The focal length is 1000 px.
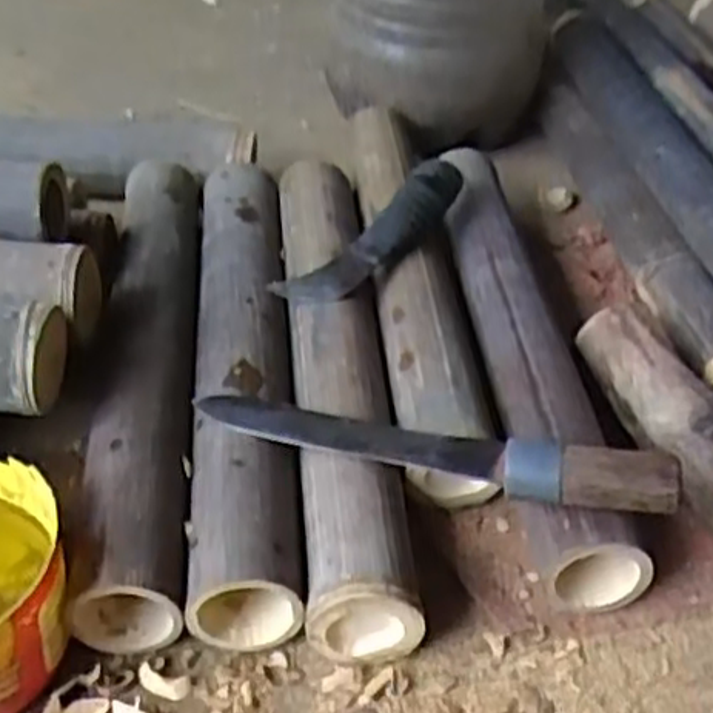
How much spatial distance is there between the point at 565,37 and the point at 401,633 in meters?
0.684

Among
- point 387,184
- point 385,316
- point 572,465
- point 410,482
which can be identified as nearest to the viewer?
point 572,465

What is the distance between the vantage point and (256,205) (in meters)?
0.890

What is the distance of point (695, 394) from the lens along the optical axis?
0.708 metres

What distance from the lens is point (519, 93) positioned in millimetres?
1043

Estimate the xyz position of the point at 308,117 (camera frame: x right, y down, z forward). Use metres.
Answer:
(-0.053, -0.267, 1.126)

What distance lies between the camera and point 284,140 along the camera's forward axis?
3.663ft

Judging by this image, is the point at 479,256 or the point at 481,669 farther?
the point at 479,256

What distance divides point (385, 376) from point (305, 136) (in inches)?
19.24

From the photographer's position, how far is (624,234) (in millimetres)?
883

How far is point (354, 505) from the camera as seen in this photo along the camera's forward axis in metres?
0.626

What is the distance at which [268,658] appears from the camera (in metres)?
0.622

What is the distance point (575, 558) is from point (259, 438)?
0.714ft

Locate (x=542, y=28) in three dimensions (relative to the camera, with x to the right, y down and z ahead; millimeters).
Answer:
(189, -332, 1021)

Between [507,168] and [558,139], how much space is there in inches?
2.30

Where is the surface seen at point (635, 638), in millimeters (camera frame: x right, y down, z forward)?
(181, 183, 645)

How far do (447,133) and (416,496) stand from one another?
49.0 centimetres

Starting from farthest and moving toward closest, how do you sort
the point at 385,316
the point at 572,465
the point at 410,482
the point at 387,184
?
the point at 387,184 > the point at 385,316 > the point at 410,482 > the point at 572,465

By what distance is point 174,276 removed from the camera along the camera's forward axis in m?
0.808

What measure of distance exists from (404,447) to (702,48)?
647mm

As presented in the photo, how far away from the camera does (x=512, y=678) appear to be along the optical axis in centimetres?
61.9

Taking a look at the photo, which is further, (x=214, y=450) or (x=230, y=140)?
(x=230, y=140)

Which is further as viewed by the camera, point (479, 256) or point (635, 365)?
point (479, 256)
